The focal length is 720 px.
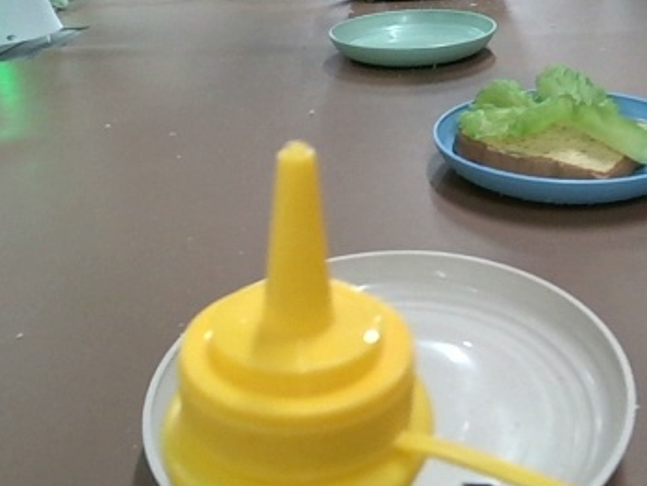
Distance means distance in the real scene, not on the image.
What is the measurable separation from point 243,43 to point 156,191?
468 mm

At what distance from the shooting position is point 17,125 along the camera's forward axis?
0.725 meters

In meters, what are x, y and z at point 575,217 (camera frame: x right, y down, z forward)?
(0.166, -0.017, 0.459)

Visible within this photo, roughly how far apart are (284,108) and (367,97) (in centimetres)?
8.5

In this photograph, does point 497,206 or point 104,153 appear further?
point 104,153

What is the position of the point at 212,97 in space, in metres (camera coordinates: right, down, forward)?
(-0.113, -0.150, 0.760)

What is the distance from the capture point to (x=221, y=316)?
10.7cm

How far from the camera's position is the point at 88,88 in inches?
32.39

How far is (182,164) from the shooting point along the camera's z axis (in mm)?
600

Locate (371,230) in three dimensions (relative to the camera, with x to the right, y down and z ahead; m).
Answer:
(0.032, -0.008, 0.468)

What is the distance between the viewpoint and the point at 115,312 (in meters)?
0.408

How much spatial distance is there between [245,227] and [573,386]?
0.841 feet

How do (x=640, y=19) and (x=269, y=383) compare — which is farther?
(x=640, y=19)

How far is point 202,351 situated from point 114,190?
484 millimetres

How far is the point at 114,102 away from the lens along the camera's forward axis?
0.765 metres

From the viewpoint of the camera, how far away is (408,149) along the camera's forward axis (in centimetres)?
58.5

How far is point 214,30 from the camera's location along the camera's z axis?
104.7 cm

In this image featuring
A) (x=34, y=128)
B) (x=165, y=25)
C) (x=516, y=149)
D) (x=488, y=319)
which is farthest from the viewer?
(x=165, y=25)

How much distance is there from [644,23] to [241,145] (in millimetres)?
617

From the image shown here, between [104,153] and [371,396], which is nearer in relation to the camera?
[371,396]

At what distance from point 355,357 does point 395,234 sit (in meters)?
0.365

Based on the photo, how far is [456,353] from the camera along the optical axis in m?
0.336

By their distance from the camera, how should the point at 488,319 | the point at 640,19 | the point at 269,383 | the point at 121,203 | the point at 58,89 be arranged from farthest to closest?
the point at 640,19 > the point at 58,89 > the point at 121,203 > the point at 488,319 > the point at 269,383
